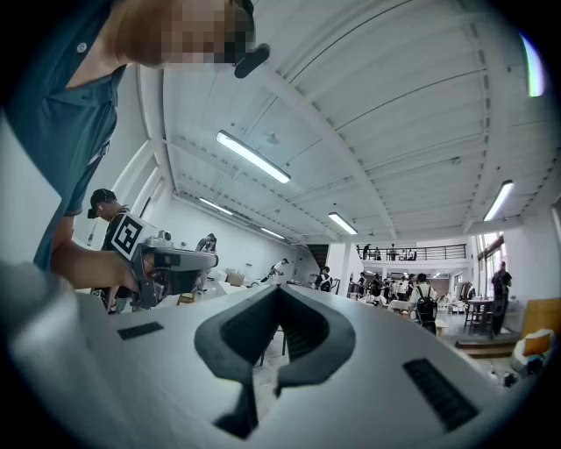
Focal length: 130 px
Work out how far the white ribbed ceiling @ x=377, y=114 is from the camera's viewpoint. about 0.92 m
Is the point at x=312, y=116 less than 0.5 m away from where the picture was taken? no
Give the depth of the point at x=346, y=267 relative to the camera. about 3.89 m
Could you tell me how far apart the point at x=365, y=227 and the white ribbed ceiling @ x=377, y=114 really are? about 3.13 m
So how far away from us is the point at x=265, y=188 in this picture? about 2.87 m
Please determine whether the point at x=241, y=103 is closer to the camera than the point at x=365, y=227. yes
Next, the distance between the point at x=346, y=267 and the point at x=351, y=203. about 2.37 m
